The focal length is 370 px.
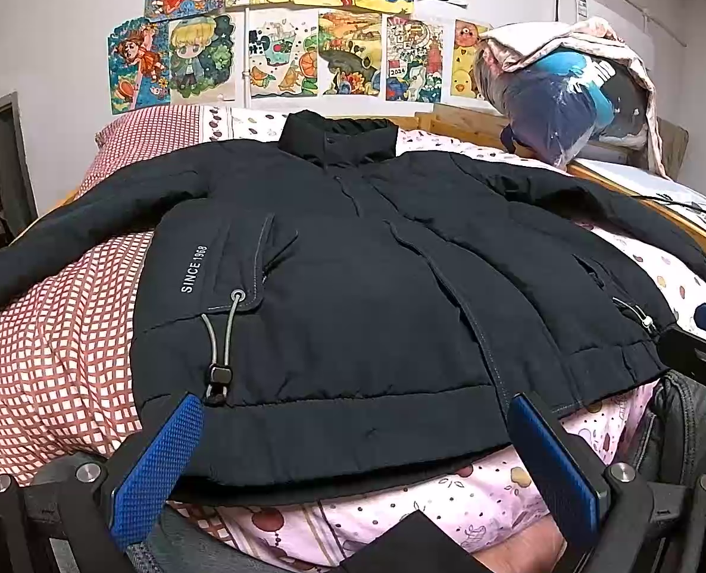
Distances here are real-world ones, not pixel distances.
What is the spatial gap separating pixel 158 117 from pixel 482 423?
72.0 centimetres

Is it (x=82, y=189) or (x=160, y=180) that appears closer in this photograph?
(x=160, y=180)

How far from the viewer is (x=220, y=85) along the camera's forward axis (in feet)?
3.633

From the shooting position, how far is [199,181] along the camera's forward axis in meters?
0.410

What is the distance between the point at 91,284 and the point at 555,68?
953 mm

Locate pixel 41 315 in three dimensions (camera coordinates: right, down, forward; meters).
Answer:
(-0.244, 0.022, 0.211)

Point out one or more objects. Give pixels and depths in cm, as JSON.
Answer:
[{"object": "red checked cover", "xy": [52, 352], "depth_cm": 19.4}, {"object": "large black padded jacket", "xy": [362, 281], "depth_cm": 23.8}]

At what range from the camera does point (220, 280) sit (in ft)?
0.712

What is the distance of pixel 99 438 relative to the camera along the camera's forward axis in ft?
0.581

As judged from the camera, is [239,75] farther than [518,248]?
Yes

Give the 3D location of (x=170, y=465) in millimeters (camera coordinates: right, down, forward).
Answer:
(-49, 47, 81)

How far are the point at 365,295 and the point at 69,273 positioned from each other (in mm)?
260

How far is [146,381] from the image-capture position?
6.29 inches

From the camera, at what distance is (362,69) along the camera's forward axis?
1221mm

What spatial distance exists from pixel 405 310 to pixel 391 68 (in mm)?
1341

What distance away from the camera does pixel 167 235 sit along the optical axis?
0.874 feet

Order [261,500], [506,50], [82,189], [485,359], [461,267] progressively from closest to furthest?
[261,500]
[485,359]
[461,267]
[82,189]
[506,50]

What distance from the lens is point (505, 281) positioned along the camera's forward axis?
0.287 m
